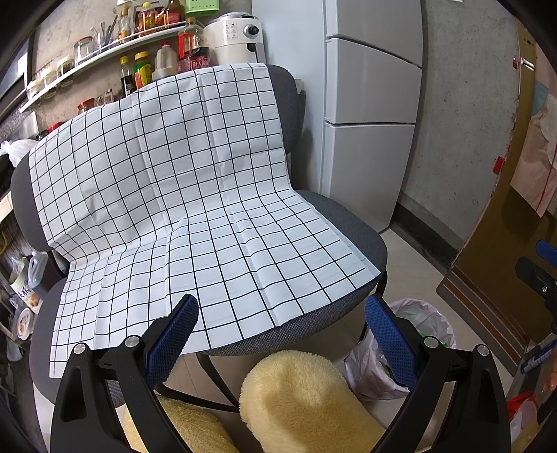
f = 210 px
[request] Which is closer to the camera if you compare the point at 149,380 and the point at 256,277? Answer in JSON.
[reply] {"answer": "point at 149,380"}
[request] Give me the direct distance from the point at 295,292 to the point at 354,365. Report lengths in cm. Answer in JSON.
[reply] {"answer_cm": 35.1}
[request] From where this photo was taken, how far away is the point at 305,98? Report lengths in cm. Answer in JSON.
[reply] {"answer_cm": 58.4}
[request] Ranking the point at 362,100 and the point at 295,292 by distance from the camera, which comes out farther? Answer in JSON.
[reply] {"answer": "point at 362,100"}
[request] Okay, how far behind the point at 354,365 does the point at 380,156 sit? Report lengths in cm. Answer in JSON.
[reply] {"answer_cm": 22.2}
